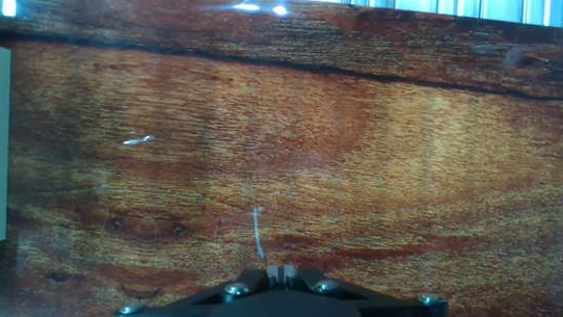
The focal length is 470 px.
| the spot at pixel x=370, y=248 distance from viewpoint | 43.0 centimeters |
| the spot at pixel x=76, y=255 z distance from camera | 43.0 centimeters |
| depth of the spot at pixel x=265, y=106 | 42.5 centimeters |
